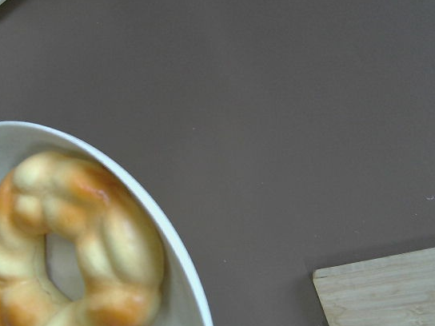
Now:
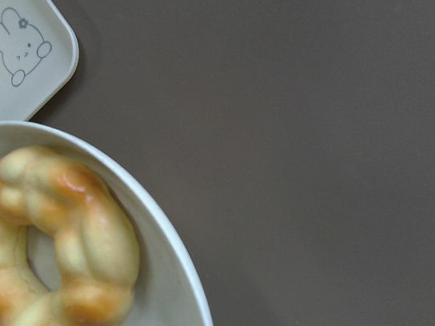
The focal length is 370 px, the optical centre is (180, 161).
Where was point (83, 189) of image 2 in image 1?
moved
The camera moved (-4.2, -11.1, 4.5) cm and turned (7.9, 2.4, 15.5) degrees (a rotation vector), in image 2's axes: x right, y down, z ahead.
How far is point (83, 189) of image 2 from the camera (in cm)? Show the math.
Same point in image 1: it moved, so can't triangulate
Depth ≈ 17.3 cm
